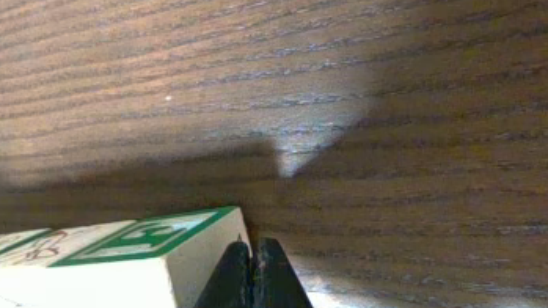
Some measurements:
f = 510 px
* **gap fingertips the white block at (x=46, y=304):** 0.038 metres
